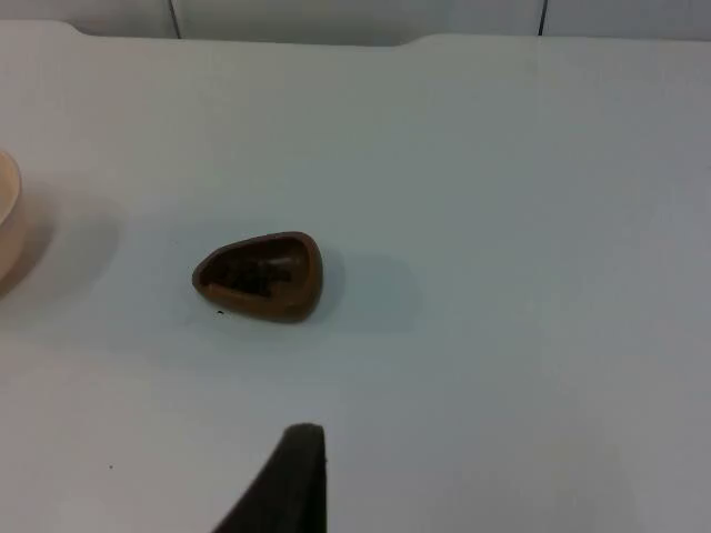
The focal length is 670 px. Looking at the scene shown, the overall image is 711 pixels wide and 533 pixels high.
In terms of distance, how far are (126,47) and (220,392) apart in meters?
0.47

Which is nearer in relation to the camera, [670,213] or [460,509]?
[460,509]

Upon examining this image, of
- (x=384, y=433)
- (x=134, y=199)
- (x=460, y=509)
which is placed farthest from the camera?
(x=134, y=199)

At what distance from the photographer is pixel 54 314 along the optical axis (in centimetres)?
49.8

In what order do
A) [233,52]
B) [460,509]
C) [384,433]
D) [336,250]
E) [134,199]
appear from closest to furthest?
[460,509], [384,433], [336,250], [134,199], [233,52]

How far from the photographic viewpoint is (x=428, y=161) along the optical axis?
0.59 m

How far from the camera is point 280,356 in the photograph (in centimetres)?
46.4

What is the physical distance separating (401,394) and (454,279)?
0.11 meters

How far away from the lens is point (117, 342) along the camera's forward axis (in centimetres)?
47.9

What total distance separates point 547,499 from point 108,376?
0.955ft

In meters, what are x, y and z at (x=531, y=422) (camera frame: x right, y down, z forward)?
(0.110, 0.085, 0.423)

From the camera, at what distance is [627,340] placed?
0.46m

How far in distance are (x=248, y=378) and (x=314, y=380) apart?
0.04 metres

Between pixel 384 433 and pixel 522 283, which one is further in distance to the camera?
pixel 522 283

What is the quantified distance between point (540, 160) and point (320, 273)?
236mm

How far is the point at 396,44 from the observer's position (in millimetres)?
748

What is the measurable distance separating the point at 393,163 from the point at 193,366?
0.25 m

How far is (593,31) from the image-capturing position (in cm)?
70.3

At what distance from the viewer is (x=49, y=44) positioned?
747 millimetres

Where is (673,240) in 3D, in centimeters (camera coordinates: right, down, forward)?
(24.2, -3.5, 51.9)

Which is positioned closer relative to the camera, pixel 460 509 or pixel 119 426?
pixel 460 509

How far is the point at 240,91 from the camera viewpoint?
0.68 meters

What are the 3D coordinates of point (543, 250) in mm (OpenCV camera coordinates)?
(145, -27, 519)
